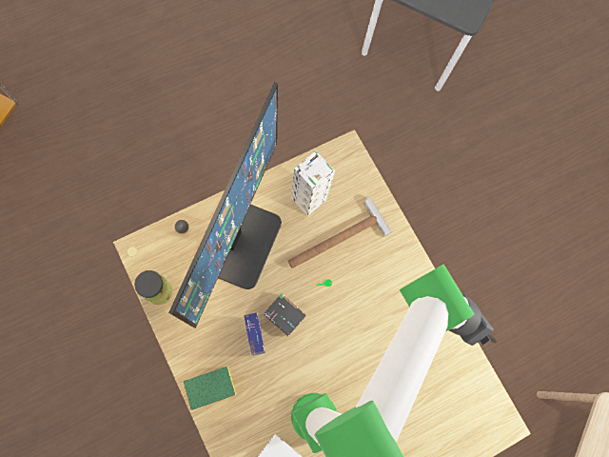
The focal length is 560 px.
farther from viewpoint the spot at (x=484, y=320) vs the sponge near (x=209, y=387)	the sponge near (x=209, y=387)
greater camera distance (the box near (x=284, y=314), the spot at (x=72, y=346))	the spot at (x=72, y=346)
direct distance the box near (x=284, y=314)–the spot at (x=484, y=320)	2 feet
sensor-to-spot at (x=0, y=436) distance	7 feet
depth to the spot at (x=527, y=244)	8 feet
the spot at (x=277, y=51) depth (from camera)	8 feet
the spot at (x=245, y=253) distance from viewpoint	5 feet
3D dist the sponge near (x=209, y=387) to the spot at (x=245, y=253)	1 foot
